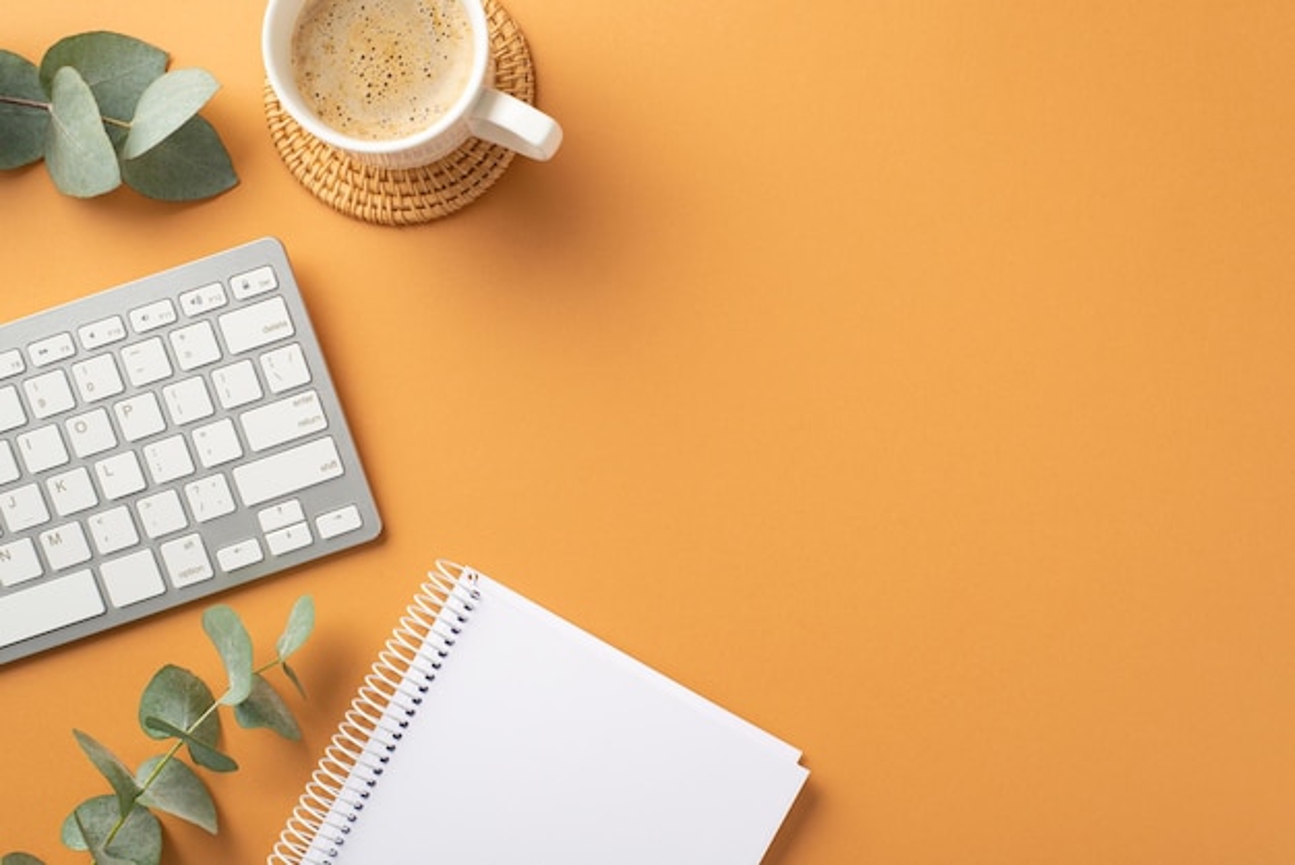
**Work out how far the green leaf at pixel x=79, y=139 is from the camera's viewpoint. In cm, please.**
About 75.5 centimeters.

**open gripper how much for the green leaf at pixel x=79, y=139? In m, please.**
About 0.023 meters.

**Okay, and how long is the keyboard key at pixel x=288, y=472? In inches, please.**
About 1.5 inches.

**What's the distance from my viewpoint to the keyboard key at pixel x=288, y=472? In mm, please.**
About 775 millimeters.

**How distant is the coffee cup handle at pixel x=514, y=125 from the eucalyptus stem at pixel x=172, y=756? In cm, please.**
About 27.9 centimeters.

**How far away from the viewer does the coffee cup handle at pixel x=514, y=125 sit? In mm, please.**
About 713 millimeters.

